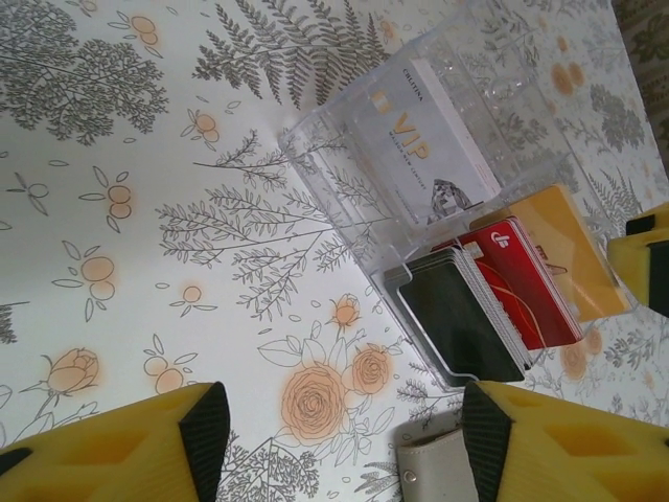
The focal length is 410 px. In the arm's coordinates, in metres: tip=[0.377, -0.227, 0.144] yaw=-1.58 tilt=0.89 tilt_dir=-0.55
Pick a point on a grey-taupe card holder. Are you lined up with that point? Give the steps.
Grey-taupe card holder: at (435, 471)
Spot straight below the gripper: (206, 384)
Error right in the picture ≈ 0.131 m
Error up in the picture ≈ -0.053 m
Picture right, in the arm's axes = (cos(yaw), sin(yaw)) = (cos(-1.58), sin(-1.58)) = (-0.009, -1.000)
Picture up, in the arm's axes = (-sin(yaw), cos(yaw)) = (1.000, -0.009)
Move = error right × picture right + error up × picture up = 0.131 × (-0.009, -1.000) + (-0.053) × (1.000, -0.009) = (-0.054, -0.131) m
Target = tip + move = (0.377, -0.227) + (-0.054, -0.131) = (0.323, -0.358) m
Distance to move = √((-0.054)² + (-0.131)²) = 0.142 m
Lined up (within 0.02 m)? 0.142 ≥ 0.02, so no
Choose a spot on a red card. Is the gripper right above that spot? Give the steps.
Red card: at (505, 255)
Spot straight below the gripper: (206, 384)
Error right in the picture ≈ 0.144 m
Error up in the picture ≈ 0.067 m
Picture right, in the arm's axes = (cos(yaw), sin(yaw)) = (cos(-1.58), sin(-1.58)) = (-0.009, -1.000)
Picture up, in the arm's axes = (-sin(yaw), cos(yaw)) = (1.000, -0.009)
Move = error right × picture right + error up × picture up = 0.144 × (-0.009, -1.000) + 0.067 × (1.000, -0.009) = (0.066, -0.145) m
Target = tip + move = (0.377, -0.227) + (0.066, -0.145) = (0.443, -0.372) m
Distance to move = √(0.066² + (-0.145)²) = 0.159 m
Lined up (within 0.02 m)? 0.159 ≥ 0.02, so no
